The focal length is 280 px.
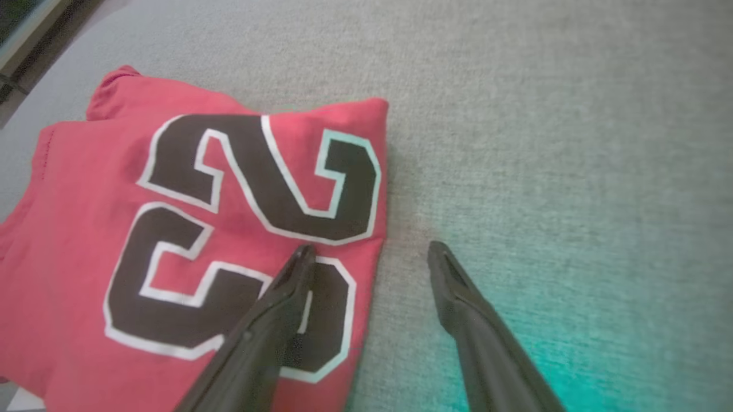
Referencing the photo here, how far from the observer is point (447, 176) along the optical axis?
0.107 meters

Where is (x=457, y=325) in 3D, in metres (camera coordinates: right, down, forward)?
(0.025, 0.027, 0.078)

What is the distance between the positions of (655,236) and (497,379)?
0.226 ft

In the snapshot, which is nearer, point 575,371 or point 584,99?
point 575,371

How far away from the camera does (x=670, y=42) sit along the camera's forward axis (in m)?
0.100

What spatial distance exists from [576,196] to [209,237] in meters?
0.124

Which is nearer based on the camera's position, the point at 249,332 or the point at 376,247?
the point at 249,332

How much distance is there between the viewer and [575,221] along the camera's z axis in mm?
89

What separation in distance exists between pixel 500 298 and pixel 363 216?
52 mm

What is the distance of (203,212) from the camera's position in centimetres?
9.8

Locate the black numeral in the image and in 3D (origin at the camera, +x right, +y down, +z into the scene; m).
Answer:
[252, 172], at (-0.038, -0.018, 0.092)

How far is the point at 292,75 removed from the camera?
156mm

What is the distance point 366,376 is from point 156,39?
327 millimetres

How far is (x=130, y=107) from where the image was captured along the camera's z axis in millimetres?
149

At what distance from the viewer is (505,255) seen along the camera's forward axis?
3.62 inches

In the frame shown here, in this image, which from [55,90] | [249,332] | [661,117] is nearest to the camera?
[249,332]

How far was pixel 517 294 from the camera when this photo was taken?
0.287 feet

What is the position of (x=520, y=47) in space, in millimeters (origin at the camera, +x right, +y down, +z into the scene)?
(66, -78, 118)
